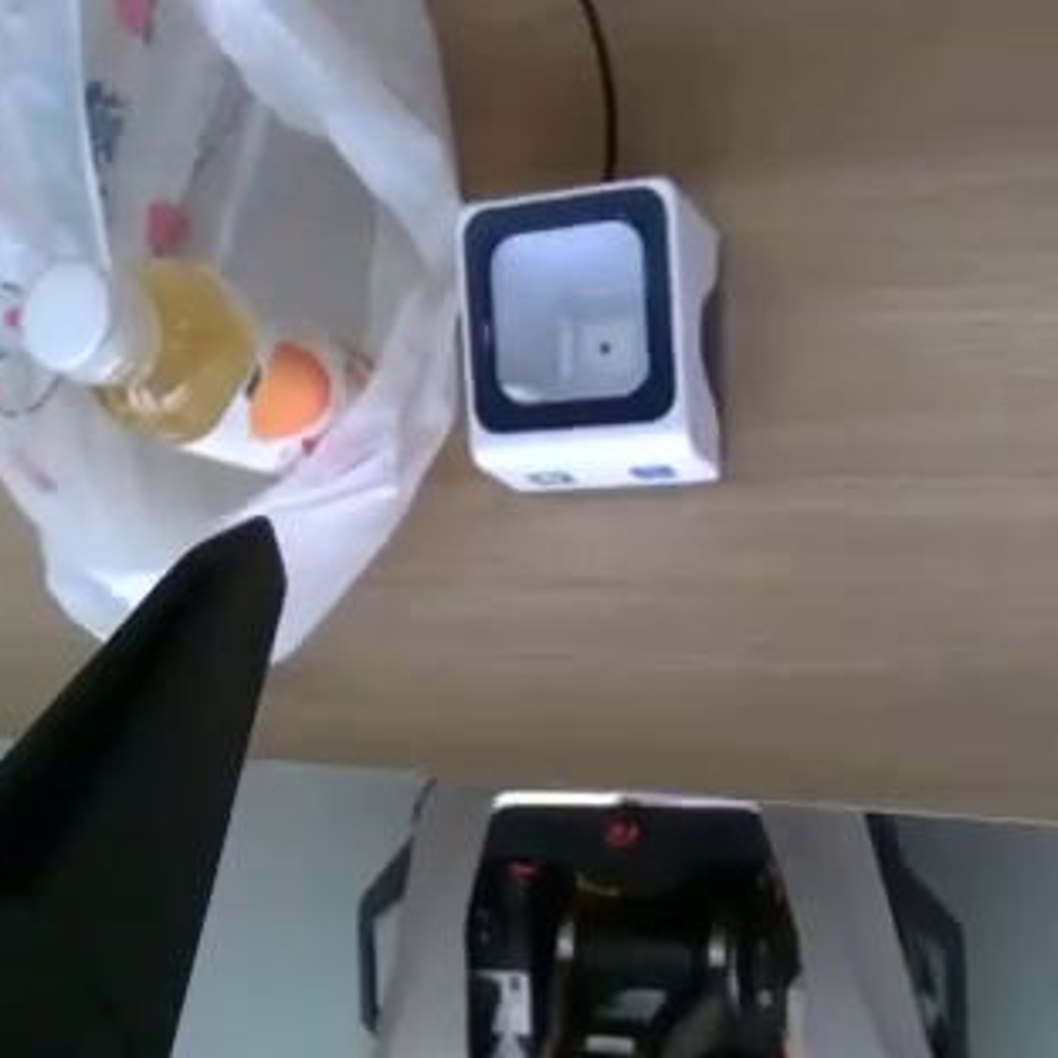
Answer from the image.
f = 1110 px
At full length, the bottle at x=215, y=384 measures close to 11.3cm.
The width of the bottle at x=215, y=384 is 6.2cm.
From the lens, the bottle at x=215, y=384 is about 40.9cm away.
The distance from the bottle at x=215, y=384 to the bag at x=194, y=130 is 22.2cm.
